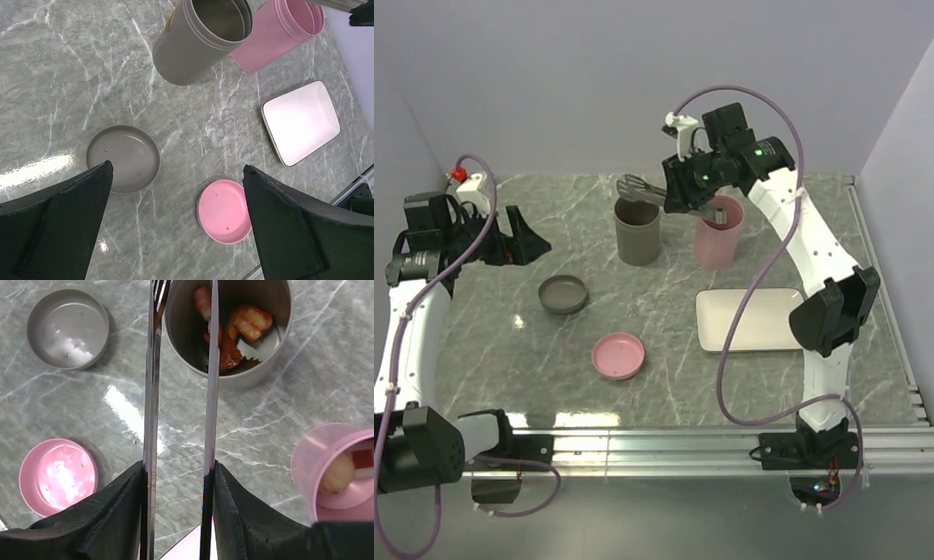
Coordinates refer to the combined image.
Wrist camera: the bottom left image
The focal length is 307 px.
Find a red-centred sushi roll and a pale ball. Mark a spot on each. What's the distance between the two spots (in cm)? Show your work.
Red-centred sushi roll: pixel (364, 460), depth: about 33.6 cm
Pale ball: pixel (335, 476), depth: about 32.2 cm
Gap across the image: about 4.2 cm
Depth gap = 33.6 - 32.2 = 1.4 cm
Distance = sqrt(gap across the image^2 + depth gap^2) = sqrt(4.2^2 + 1.4^2) = 4.4 cm
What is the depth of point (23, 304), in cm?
45.5
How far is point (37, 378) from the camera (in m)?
0.457
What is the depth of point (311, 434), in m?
0.369
